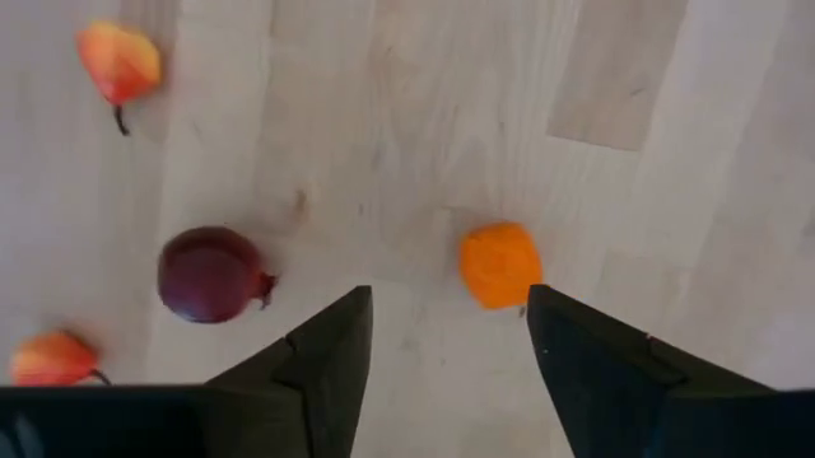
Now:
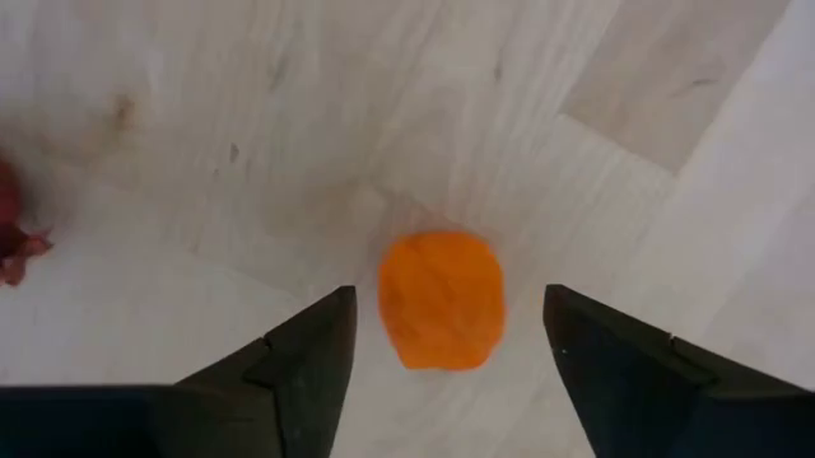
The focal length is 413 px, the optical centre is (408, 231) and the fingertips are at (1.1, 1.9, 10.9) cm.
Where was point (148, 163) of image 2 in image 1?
[319, 225]
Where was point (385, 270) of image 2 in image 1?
[460, 256]
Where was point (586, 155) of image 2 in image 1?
[572, 158]
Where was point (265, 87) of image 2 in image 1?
[370, 167]
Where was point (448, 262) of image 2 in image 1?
[496, 241]
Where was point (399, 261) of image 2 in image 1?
[467, 248]
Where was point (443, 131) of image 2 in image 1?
[477, 167]
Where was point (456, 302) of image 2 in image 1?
[506, 264]
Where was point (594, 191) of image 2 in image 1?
[582, 180]
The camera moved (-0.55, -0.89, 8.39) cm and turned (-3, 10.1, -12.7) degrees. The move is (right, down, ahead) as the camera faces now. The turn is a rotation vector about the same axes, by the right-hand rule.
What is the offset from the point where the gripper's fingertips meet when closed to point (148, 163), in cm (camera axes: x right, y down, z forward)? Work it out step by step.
Match in image 1: (319, 225)
Lens distortion: small
With the camera's turn undone = (319, 225) rotated by (3, -10.1, 12.7) degrees = (245, 174)
Shift in x = 245 − 148 = 97 px
Pixels from centre = 245 − 408 = -163 px
Depth = (focal length × move right − pixels from centre × move ahead) / shift = (413 × (-0.55) − (-163) × 8.39) / 97 = (-227.15 − (-1367.57)) / 97 = 1140.42 / 97 = 11.8 cm
Right of the camera = (x − centre x) × depth / focal length = (148 − 408) × 11.8 / 413 = -7.4 cm
Down from the camera = (y − centre y) × depth / focal length = (163 − 231) × 11.8 / 413 = -1.9 cm
Offset = (right, down, depth) − fingertips = (-7.4, -1.9, 11.8) − (1.1, 1.9, 10.9) = (-8.5, -3.8, 0.9) cm
Would the fingertips close on that exact spot? no
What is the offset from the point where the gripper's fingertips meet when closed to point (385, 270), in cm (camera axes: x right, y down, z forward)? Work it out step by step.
Match in image 1: (460, 256)
Lens distortion: small
With the camera's turn undone = (460, 256) rotated by (3, -10.1, 12.7) degrees = (383, 237)
Shift in y = 237 − 270 = -33 px
Pixels from centre = 237 − 231 = 6 px
Depth = (focal length × move down − pixels from centre × move ahead) / shift = (413 × (-0.89) − 6 × 8.39) / (-33) = (-367.57 − 50.34) / (-33) = -417.91 / (-33) = 12.7 cm
Right of the camera = (x − centre x) × depth / focal length = (385 − 408) × 12.7 / 413 = -0.7 cm
Down from the camera = (y − centre y) × depth / focal length = (270 − 231) × 12.7 / 413 = 1.2 cm
Offset = (right, down, depth) − fingertips = (-0.7, 1.2, 12.7) − (1.1, 1.9, 10.9) = (-1.8, -0.7, 1.8) cm
Would the fingertips close on that exact spot? no
